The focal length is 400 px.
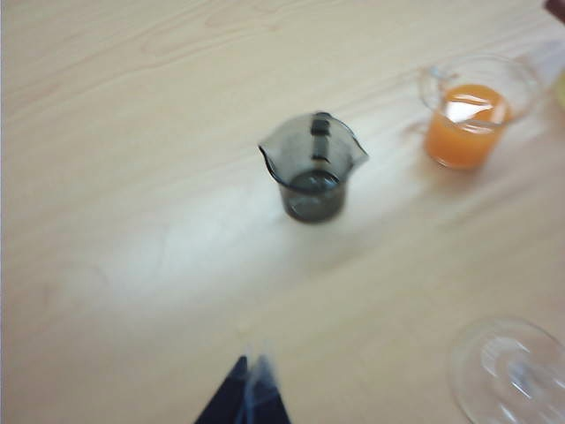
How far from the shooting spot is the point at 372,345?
261 mm

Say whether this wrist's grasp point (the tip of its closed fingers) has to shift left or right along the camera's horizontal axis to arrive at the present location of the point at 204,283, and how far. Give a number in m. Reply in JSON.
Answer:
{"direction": "left", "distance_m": 0.052}

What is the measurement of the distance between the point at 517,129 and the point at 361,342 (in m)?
0.205

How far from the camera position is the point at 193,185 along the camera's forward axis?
1.038ft

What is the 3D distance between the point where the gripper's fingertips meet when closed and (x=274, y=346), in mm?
177

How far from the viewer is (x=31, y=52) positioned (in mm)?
388

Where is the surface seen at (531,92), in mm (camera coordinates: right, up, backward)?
(195, 98, -325)

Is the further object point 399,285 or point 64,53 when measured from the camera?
point 64,53

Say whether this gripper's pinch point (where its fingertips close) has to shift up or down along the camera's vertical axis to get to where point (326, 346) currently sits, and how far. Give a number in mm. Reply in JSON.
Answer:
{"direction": "down", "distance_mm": 50}

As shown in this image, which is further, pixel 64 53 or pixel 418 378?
pixel 64 53

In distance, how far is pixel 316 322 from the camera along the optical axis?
26.9 cm

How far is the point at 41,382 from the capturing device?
267mm

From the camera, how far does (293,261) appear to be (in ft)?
0.939

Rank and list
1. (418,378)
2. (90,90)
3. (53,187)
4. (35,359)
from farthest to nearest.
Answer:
(90,90), (53,187), (35,359), (418,378)

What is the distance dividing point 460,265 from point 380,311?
65mm

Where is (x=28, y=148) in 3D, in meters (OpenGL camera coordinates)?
(-0.222, 0.055, -0.342)

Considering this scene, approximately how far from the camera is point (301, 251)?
28.8 centimetres

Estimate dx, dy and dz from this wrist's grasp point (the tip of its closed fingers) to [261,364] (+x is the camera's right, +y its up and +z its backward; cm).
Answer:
(-0.9, -6.0, -16.6)

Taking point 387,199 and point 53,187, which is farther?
point 53,187

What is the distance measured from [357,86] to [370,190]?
0.322ft

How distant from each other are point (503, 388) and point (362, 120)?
212mm

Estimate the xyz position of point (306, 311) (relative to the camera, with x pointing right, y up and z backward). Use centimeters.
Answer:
(1.1, -6.7, -27.2)

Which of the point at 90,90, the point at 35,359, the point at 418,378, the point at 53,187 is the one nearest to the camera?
the point at 418,378

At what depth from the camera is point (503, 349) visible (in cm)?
25.3

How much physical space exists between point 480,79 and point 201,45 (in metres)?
0.247

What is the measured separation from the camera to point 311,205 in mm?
264

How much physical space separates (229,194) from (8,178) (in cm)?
18.7
